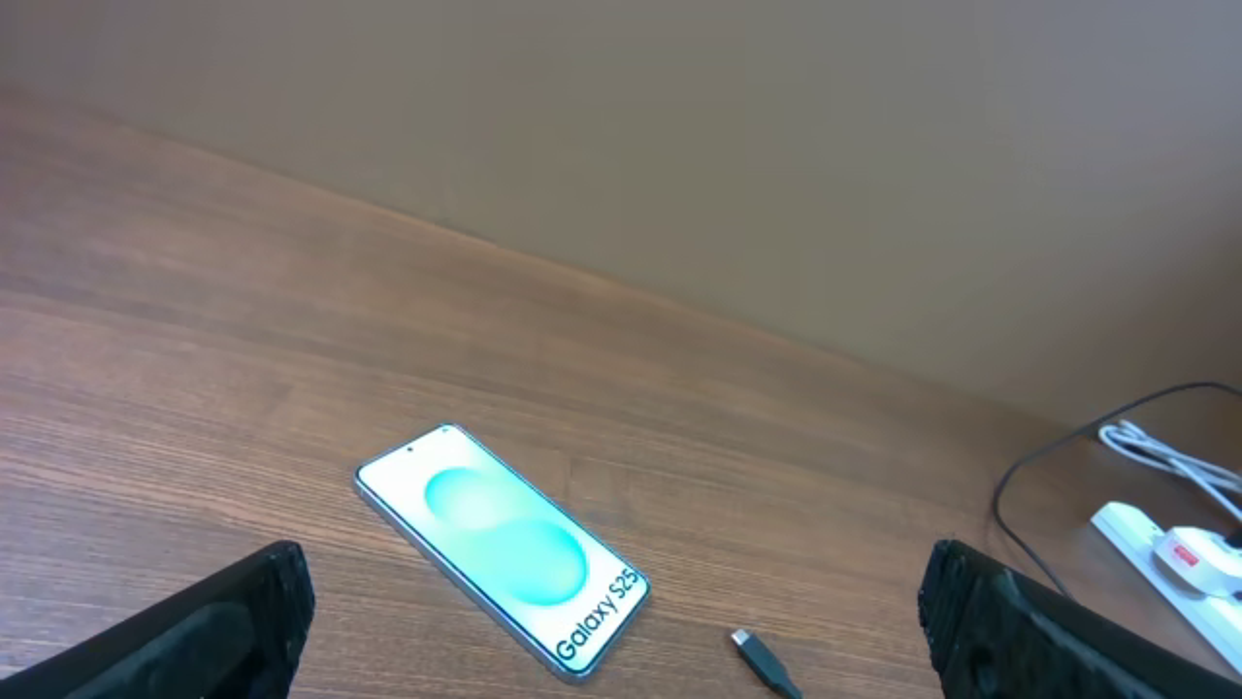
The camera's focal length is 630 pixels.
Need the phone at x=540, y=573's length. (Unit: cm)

roughly 15 centimeters

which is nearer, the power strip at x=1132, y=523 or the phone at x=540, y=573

the phone

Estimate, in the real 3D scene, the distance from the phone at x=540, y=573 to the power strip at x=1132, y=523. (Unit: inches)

roughly 22 inches

